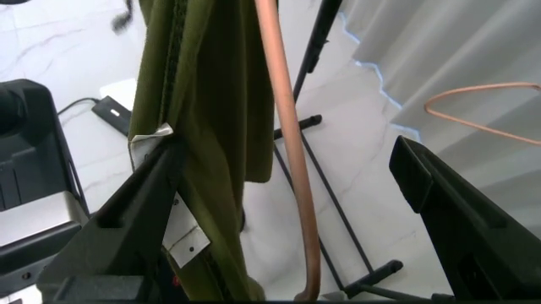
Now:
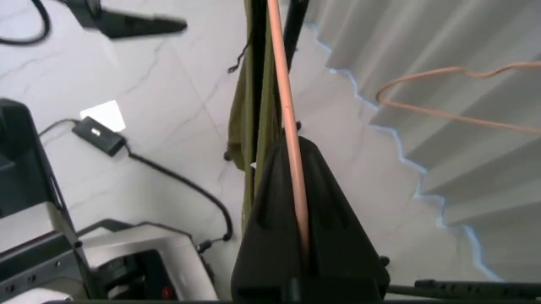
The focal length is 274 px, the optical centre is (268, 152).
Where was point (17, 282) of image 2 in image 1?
[34, 269]
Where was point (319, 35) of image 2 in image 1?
[347, 25]
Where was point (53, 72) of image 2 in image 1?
[76, 49]
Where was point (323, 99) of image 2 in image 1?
[346, 93]
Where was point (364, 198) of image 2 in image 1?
[381, 199]
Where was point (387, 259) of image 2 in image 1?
[401, 264]
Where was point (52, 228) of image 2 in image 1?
[69, 218]
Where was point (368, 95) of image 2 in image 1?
[393, 93]
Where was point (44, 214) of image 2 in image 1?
[62, 203]
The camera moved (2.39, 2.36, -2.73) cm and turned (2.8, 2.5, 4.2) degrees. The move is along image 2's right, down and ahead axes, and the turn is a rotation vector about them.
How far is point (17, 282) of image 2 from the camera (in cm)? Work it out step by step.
Match in image 1: (34, 269)
Lens distortion: small
With the camera's turn undone = (34, 269) rotated by (-2.8, -2.5, -4.2) degrees = (17, 309)
Parallax in y = 309 − 282 = 27 px
Pixels from centre = 309 − 152 = 157 px
Depth = (focal length × move down − pixels from centre × move ahead) / parallax = (274 × 2.36 − 157 × (-2.73)) / 27 = (646.64 − (-428.61)) / 27 = 1075.25 / 27 = 39.8 cm
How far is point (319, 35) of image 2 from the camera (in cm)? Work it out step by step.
Match in image 1: (347, 25)
Lens distortion: small
With the camera's turn undone = (347, 25) rotated by (-2.8, -2.5, -4.2) degrees = (324, 37)
Parallax in x = 324 − 319 = 5 px, too small to triangulate
Depth by eye ≈ 162.4 cm
